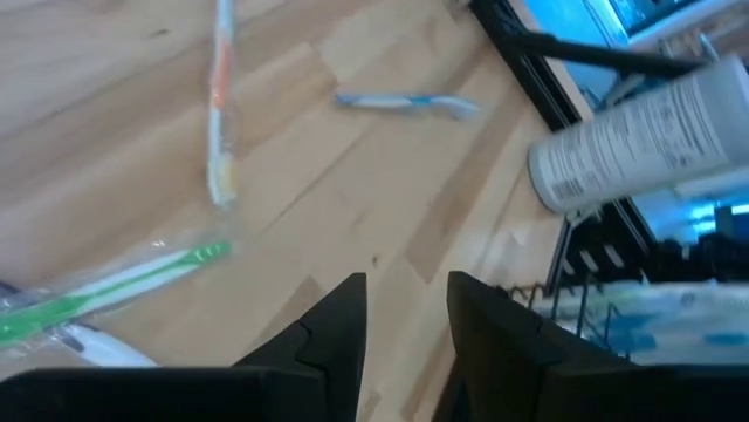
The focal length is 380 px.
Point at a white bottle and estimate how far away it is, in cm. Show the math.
Position in the image: (638, 129)
Edges: (628, 101), (665, 185)
Apparent size = sqrt((665 - 628)^2 + (185 - 101)^2) = 92 px
Physical size: about 9.7 cm
Depth = focal length * physical size / apparent size = 380 * 9.7 / 92 = 40.1 cm
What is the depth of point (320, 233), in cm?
27.6
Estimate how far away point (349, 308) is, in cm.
7.8
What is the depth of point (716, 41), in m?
3.453
